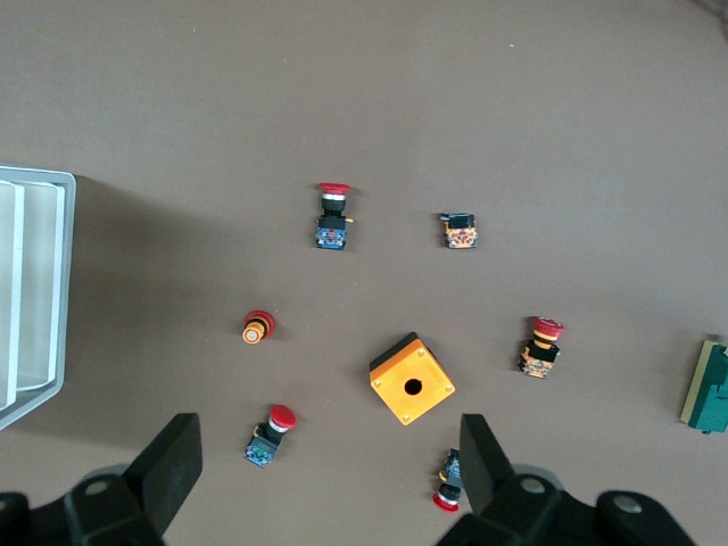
Depth to the orange cube box at (407, 378), please.
Somewhere near 52.9 centimeters.
Would a ruler show the orange cube box at (407, 378) as wider than 15 centimeters? Return a boolean.
false
